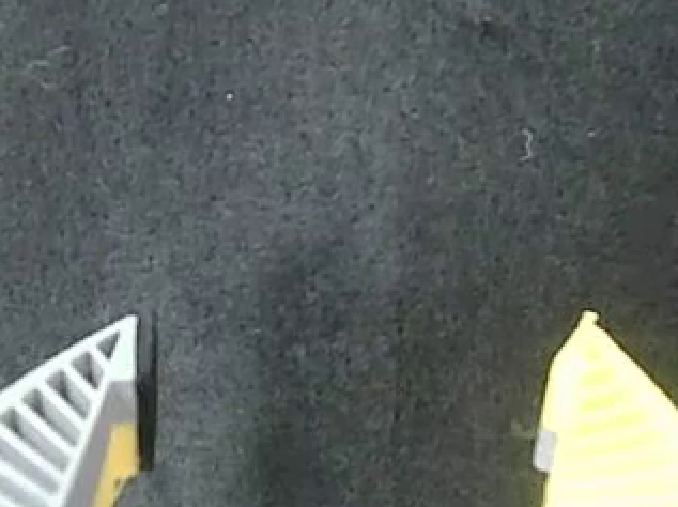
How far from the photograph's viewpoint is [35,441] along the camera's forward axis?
0.334ft

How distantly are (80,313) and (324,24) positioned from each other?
0.061 metres

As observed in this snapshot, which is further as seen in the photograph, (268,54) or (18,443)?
(268,54)

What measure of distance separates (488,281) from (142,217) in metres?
0.055

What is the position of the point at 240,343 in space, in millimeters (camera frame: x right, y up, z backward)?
(-15, -14, -153)

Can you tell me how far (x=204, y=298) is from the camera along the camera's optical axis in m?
0.153

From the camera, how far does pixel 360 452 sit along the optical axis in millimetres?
153

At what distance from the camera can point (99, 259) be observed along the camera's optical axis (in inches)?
6.04

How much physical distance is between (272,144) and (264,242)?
1.6 cm

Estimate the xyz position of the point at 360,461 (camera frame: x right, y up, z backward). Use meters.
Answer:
(0.003, -0.032, -0.153)

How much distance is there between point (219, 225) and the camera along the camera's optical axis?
154 mm

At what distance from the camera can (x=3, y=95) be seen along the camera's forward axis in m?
0.154

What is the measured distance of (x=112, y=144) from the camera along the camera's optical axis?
0.506 ft

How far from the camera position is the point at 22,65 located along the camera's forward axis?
0.507 feet

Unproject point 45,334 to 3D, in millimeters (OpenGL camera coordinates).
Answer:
(-47, -13, -153)

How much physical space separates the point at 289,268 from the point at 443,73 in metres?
0.039

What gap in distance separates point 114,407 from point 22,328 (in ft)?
0.165

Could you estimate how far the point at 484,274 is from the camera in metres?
0.154

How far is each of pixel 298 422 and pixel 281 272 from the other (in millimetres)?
23

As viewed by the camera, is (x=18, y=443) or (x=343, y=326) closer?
(x=18, y=443)

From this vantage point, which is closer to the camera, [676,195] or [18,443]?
[18,443]
